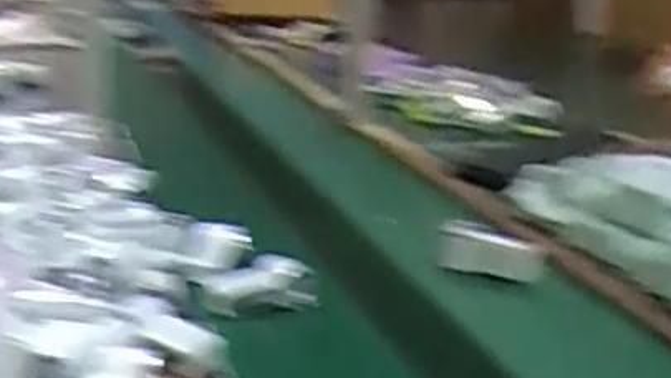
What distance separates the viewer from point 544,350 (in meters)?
0.91

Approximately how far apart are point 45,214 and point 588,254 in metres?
0.56

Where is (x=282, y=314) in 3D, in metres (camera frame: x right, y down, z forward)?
(-0.048, 0.113, 0.866)

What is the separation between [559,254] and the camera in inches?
40.08

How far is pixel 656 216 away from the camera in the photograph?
103.6 cm

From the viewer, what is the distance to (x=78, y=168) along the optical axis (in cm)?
109.9

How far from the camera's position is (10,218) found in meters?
0.86

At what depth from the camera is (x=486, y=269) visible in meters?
1.00

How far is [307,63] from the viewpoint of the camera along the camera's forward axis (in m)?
2.30

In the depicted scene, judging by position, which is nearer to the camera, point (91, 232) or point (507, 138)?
point (91, 232)

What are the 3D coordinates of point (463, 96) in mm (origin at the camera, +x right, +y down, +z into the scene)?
(210, -151, 1597)

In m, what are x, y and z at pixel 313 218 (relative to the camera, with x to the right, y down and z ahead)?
(-0.029, 0.038, 1.270)

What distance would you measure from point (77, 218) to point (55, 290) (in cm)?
11.7

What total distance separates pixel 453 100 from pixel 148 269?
2.815ft

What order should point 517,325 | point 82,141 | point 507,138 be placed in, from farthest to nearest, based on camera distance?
point 507,138
point 82,141
point 517,325

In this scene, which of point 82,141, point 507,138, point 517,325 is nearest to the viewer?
point 517,325

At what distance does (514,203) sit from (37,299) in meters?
0.55

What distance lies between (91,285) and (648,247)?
552 millimetres

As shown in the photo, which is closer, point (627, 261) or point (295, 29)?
point (627, 261)

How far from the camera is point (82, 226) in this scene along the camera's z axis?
86.9 centimetres

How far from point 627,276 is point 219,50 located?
3.999ft

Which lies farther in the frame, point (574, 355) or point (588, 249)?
point (588, 249)

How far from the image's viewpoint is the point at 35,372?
672 millimetres
